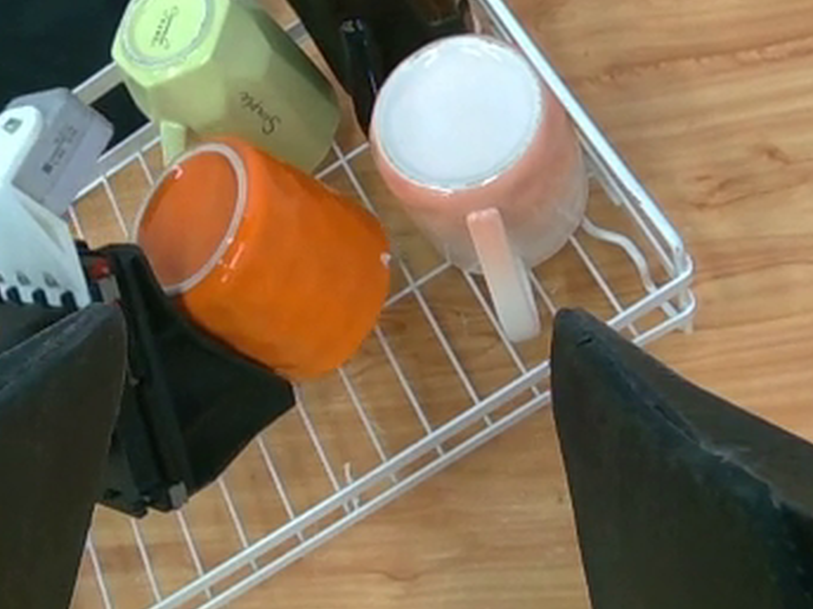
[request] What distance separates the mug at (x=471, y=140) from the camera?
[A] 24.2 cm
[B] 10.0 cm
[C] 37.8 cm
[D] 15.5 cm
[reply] C
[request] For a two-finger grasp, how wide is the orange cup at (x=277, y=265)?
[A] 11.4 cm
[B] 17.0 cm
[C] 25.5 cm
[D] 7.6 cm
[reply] D
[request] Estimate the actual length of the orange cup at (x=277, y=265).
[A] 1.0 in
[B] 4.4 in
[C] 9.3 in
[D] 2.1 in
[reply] B
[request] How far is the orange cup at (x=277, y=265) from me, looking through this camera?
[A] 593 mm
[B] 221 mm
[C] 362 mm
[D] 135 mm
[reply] C
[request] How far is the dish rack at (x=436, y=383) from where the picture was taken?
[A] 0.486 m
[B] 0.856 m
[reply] A
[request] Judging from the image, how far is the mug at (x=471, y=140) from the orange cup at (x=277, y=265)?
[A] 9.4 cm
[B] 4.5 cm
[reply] A
